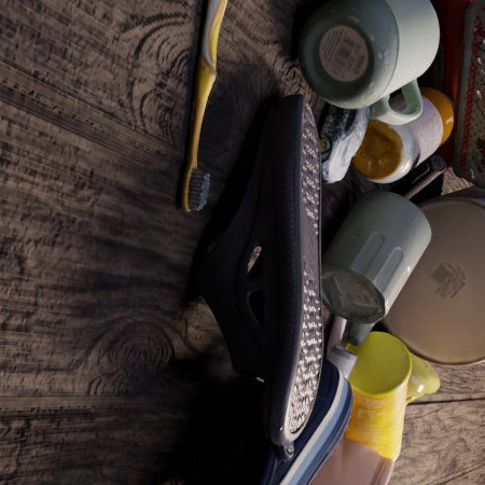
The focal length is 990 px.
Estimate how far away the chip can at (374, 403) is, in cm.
106.8
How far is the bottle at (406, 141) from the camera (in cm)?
96.2
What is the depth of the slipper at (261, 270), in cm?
73.5
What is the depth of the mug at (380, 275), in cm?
95.6
